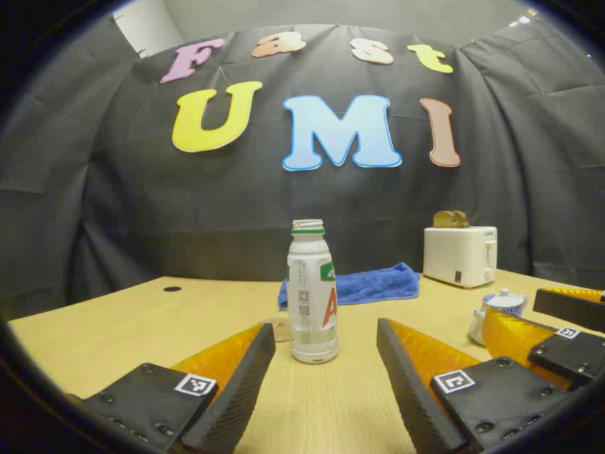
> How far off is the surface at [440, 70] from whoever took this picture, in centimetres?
The camera is 61.4 centimetres from the surface at [440, 70].
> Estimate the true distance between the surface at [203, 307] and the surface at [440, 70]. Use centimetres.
Approximately 128.0 centimetres.
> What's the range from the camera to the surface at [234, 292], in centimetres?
Roughly 55.9 centimetres.
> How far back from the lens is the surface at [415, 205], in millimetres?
About 631 millimetres.
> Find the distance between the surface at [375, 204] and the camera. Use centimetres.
The depth is 63.1 centimetres.
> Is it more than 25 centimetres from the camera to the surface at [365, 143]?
yes
